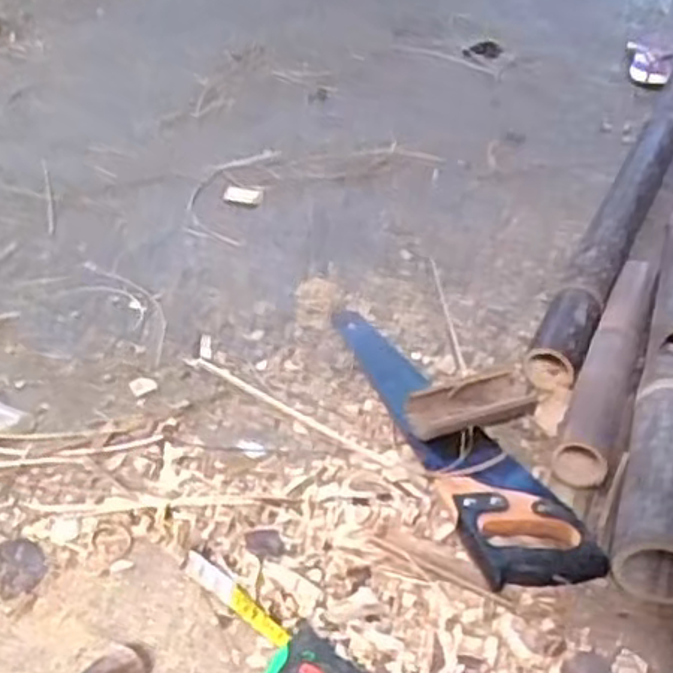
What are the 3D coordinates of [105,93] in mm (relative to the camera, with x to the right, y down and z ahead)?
(-363, -379, 1443)

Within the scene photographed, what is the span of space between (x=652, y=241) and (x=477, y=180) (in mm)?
269

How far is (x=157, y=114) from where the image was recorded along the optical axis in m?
1.427

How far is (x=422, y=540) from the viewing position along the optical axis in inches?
32.45

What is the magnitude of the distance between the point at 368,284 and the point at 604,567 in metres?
0.500

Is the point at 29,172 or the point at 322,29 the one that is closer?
the point at 29,172

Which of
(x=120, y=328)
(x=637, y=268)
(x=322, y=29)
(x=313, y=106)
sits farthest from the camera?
(x=322, y=29)

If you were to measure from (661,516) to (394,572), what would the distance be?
0.769 ft

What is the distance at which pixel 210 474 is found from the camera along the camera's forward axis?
2.874ft

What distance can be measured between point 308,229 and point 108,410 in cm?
42.1

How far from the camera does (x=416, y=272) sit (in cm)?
120.2

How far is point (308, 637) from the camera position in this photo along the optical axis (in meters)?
0.710

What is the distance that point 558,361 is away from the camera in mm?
1023

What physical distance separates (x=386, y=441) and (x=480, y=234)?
0.455 meters

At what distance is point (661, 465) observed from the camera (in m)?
0.834

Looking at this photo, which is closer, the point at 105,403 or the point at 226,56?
the point at 105,403

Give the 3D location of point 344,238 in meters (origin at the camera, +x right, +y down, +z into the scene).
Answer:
(0.010, -0.130, 1.227)

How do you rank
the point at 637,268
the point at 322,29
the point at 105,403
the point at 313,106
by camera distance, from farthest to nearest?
the point at 322,29
the point at 313,106
the point at 637,268
the point at 105,403

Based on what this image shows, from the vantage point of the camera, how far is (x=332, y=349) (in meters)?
1.052

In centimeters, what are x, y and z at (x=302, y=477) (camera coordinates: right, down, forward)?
(-3.3, 13.8, 87.9)

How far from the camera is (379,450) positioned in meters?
0.932

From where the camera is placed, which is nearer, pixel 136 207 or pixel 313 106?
pixel 136 207

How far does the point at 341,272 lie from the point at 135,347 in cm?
30.2
